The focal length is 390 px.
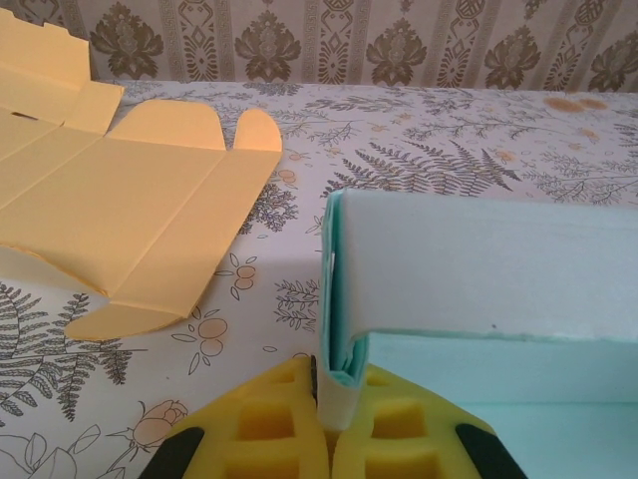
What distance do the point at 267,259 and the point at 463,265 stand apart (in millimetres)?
157

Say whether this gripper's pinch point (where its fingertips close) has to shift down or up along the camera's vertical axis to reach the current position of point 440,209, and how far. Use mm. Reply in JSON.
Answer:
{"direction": "up", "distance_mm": 40}

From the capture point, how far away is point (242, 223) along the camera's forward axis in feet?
0.700

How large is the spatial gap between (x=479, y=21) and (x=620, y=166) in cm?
21.5

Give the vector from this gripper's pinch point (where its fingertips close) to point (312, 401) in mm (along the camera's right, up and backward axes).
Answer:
(-4, 5, 23)

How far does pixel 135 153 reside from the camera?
275 millimetres

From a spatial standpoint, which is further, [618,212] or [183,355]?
[183,355]

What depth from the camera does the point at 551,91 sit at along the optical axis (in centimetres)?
48.5

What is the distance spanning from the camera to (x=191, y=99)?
0.356 meters

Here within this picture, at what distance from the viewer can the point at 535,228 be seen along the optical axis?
0.071 meters

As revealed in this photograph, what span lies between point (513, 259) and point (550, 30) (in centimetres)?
49.6

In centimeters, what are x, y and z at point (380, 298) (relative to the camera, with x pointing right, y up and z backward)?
(0.9, -0.9, -5.7)

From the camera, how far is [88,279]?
0.601 ft

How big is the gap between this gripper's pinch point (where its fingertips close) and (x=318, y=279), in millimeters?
110

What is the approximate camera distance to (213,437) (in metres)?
0.060

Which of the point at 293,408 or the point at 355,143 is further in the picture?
the point at 355,143

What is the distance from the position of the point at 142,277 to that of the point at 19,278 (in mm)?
62

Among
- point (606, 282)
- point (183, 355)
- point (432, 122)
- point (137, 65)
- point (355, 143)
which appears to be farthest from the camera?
point (137, 65)

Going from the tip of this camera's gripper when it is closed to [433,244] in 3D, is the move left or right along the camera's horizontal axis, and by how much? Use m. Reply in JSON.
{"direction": "right", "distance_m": 0.017}

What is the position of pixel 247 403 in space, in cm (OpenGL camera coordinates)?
(-1.4, -3.0, -7.0)

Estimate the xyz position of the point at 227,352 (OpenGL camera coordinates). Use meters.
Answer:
(-0.041, -0.049, -0.168)

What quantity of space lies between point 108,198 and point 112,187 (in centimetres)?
1.2

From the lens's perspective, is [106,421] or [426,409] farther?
[106,421]

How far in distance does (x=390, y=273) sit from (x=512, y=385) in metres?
0.108

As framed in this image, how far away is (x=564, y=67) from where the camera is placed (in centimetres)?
46.6

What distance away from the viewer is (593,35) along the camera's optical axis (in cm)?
44.5

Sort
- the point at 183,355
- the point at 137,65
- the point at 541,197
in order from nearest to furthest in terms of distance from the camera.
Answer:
the point at 183,355
the point at 541,197
the point at 137,65
